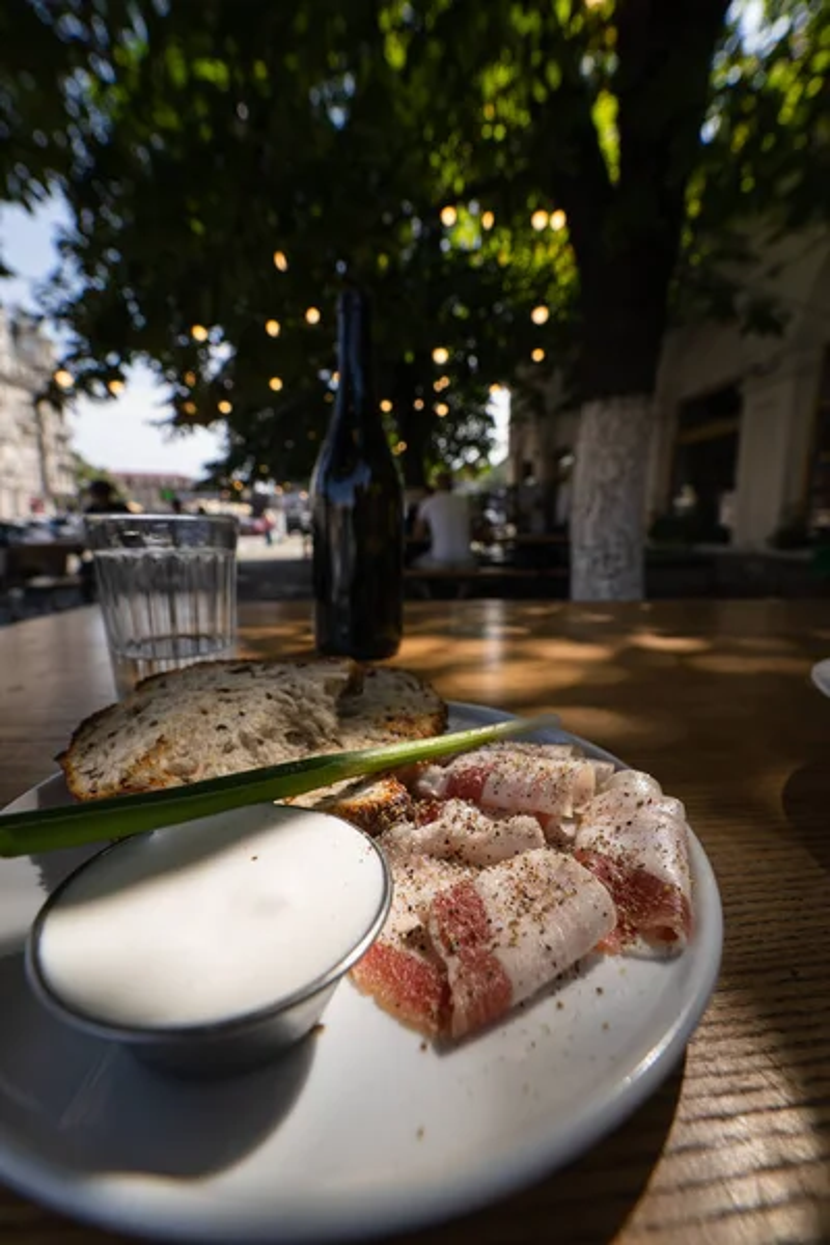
[request] How long would a straight line from the dark glass bottle at 357,509 to the sliced bacon roll at 517,785 be, in cm?
[reply] 29.2
[request] Please work out how wide the dark glass bottle at 357,509 is. Measure in cm.
[reply] 5.7
[request] How wide is the bacon slice at 515,932 where the fingers would close on it, in cm?
[reply] 3.9
[request] Determine the distance from the bacon slice at 515,932 to the bread slice at 250,725. Measure in cm.
[reply] 12.7
[request] Of the bread slice at 250,725 and the white sauce in bowl at 210,918, name the bigger one.
[reply] bread slice
[request] Who's closer to the camera, the bacon slice at 515,932 or the sliced bacon roll at 517,785?
[reply] bacon slice
[request] Report the longest visible dimension of the dark glass bottle at 357,509. Measure in cm.
[reply] 24.3
